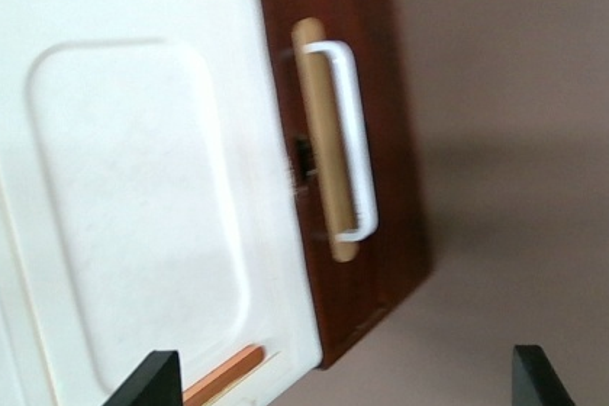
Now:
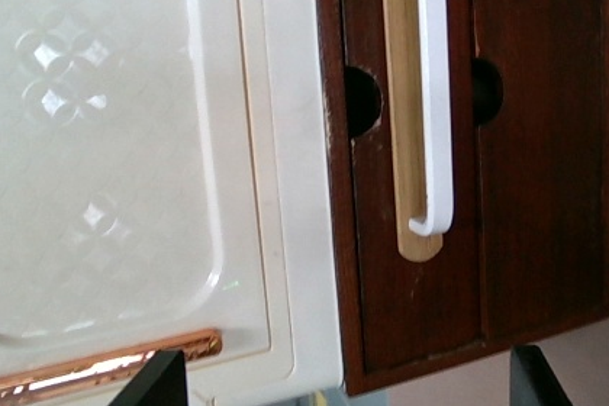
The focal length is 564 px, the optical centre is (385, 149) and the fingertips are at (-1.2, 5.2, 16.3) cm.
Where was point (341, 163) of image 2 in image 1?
[301, 204]
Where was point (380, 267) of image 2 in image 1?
[326, 272]
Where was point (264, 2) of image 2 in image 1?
[248, 98]
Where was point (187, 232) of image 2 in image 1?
[223, 277]
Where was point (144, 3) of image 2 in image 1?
[180, 111]
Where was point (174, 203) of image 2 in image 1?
[214, 257]
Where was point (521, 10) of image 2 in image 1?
[368, 83]
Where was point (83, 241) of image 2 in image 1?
[165, 302]
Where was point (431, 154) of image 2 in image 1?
[362, 184]
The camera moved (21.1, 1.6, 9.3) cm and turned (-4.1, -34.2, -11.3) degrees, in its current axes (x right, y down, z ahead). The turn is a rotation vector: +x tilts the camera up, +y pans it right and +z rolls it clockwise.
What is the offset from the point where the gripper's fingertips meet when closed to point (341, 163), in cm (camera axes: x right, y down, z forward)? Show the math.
Same point in image 1: (301, 204)
Lens distortion: small
Without the rotation = (301, 204) rotated by (4.1, 34.2, 11.3) degrees = (648, 183)
Parallax in x = 648 − 341 = 307 px
Pixels from centre = 648 − 385 = 263 px
Depth = (focal length × move right − pixels from centre × move ahead) ÷ parallax = (564 × 21.1 − 263 × 9.3) ÷ 307 = (11900.4 − 2445.9) ÷ 307 = 9454.5 ÷ 307 = 30.8 cm
Right of the camera = (x − centre x) × depth ÷ focal length = (341 − 385) × 30.8 ÷ 564 = -2.4 cm
Down from the camera = (y − centre y) × depth ÷ focal length = (163 − 149) × 30.8 ÷ 564 = 0.8 cm
Offset = (right, down, depth) − fingertips = (-2.4, 0.8, 30.8) − (-1.2, 5.2, 16.3) = (-1.2, -4.4, 14.5) cm
Between the fingers? no
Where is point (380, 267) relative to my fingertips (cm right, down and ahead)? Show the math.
Same point in image 1: (326, 272)
Lens distortion: small
Without the rotation = (326, 272) rotated by (4.1, 34.2, 11.3) degrees = (660, 262)
Parallax in x = 660 − 380 = 280 px
Pixels from centre = 660 − 385 = 275 px
Depth = (focal length × move right − pixels from centre × move ahead) ÷ parallax = (564 × 21.1 − 275 × 9.3) ÷ 280 = (11900.4 − 2557.5) ÷ 280 = 9342.9 ÷ 280 = 33.4 cm
Right of the camera = (x − centre x) × depth ÷ focal length = (380 − 385) × 33.4 ÷ 564 = -0.3 cm
Down from the camera = (y − centre y) × depth ÷ focal length = (267 − 149) × 33.4 ÷ 564 = 7.0 cm
Offset = (right, down, depth) − fingertips = (-0.3, 7.0, 33.4) − (-1.2, 5.2, 16.3) = (0.9, 1.8, 17.1) cm
Between the fingers? no
